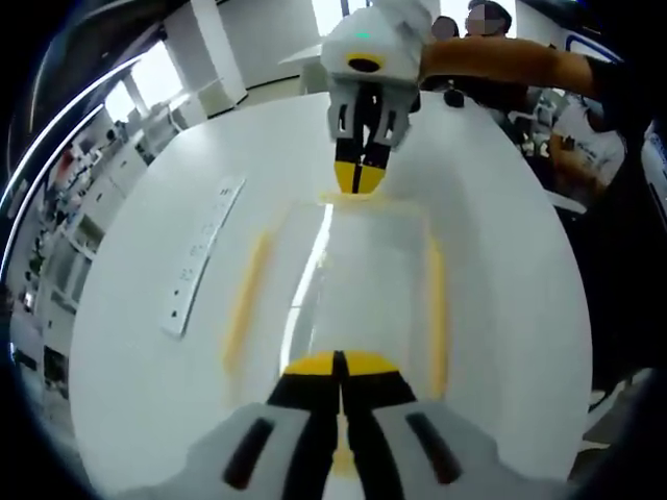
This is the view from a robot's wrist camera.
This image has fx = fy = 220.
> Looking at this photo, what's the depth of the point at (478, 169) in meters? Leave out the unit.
0.305
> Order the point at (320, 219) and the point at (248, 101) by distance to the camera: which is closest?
point at (320, 219)
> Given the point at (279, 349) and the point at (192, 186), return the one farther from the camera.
point at (192, 186)
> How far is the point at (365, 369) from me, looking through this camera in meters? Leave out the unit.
0.082
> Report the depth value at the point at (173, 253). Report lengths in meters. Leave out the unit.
0.303
